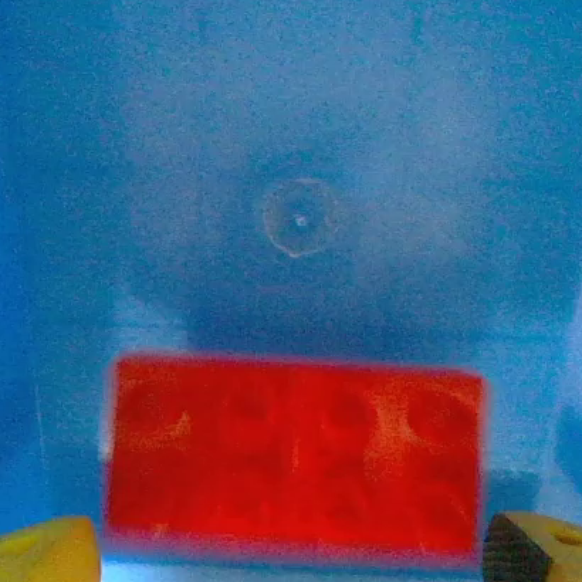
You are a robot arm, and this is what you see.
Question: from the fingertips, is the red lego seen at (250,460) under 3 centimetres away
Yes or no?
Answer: Yes

